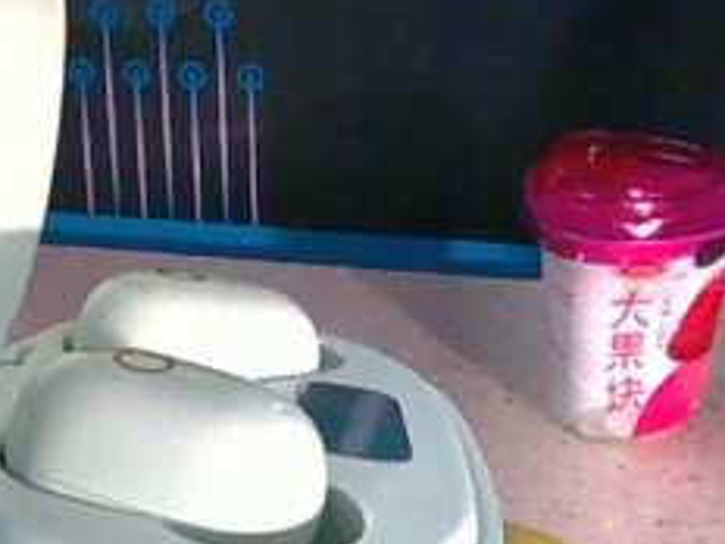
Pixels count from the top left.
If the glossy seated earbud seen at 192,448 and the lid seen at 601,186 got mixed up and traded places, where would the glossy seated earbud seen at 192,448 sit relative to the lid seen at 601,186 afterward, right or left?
right
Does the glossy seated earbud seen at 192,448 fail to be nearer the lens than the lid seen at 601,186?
no
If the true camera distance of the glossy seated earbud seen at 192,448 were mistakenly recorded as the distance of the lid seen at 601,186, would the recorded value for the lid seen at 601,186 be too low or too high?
too low
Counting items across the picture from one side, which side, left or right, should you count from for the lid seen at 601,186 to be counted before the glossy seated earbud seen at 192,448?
right
